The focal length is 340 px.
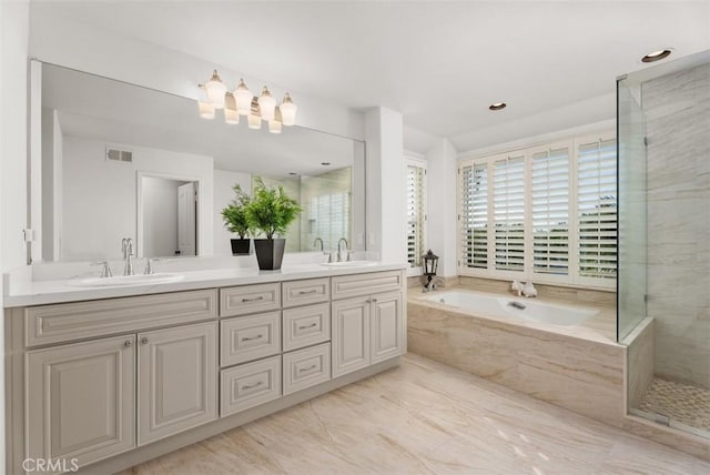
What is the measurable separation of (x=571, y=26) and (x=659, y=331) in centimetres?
222

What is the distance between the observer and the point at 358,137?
3.15 m

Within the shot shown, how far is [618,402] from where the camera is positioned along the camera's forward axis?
1.96 meters

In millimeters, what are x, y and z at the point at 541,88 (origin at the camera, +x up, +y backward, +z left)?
(1191, -2680, -1492)

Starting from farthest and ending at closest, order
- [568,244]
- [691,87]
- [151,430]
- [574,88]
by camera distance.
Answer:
[568,244] → [574,88] → [691,87] → [151,430]

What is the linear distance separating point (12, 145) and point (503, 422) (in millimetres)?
2829

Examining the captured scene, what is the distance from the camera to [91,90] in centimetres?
190

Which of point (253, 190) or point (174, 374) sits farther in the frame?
point (253, 190)

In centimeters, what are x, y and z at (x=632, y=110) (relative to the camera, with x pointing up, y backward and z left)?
(87, -230, -190)

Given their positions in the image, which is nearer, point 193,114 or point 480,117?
point 193,114

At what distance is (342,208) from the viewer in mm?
3096

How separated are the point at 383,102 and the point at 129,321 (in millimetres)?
2478

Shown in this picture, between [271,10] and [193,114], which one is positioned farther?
[193,114]

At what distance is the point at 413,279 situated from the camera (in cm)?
409

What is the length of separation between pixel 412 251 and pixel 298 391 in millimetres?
2364

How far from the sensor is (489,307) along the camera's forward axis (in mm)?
3535

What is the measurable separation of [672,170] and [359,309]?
2.41 meters

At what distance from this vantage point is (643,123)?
8.04 feet

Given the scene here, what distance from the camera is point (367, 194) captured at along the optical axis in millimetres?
3143

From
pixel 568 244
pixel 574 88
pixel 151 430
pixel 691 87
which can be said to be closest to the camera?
pixel 151 430

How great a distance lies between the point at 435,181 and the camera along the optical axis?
414 cm

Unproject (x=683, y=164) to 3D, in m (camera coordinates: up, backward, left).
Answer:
(0.49, -2.29, -2.24)

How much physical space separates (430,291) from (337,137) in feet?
6.60
